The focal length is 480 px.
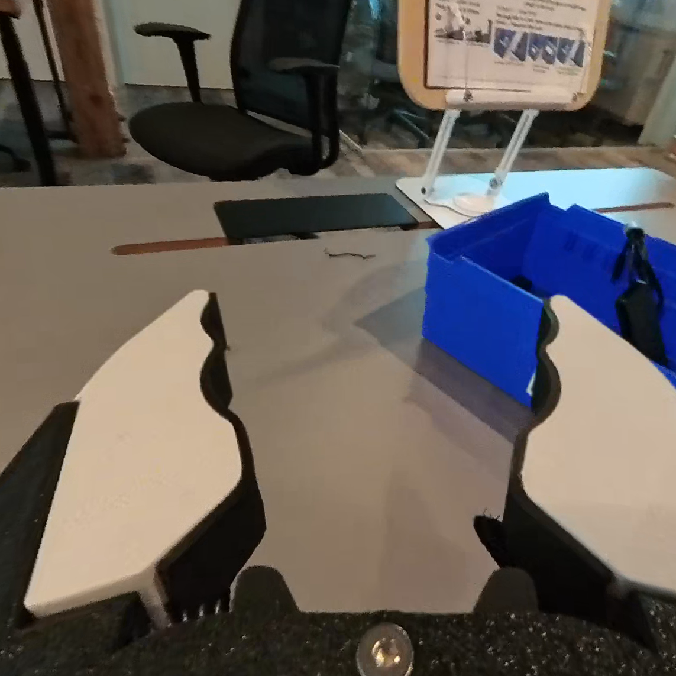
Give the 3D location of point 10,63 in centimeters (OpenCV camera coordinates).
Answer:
(-104.7, -90.1, 165.1)

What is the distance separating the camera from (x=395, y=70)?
9.093ft

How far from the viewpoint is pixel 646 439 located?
0.074 m

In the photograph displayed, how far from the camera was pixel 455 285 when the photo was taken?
38.1 centimetres

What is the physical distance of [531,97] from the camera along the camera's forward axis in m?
0.582

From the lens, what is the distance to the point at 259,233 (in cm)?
57.5

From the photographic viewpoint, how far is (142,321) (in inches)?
17.04

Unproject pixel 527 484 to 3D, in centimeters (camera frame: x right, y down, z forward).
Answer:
(2.9, 2.2, 6.9)

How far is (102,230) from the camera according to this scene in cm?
54.6

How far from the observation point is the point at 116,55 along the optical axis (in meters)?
3.349

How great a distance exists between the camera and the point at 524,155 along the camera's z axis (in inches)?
128.21

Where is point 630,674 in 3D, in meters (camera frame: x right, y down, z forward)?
(0.029, 0.033, 0.045)
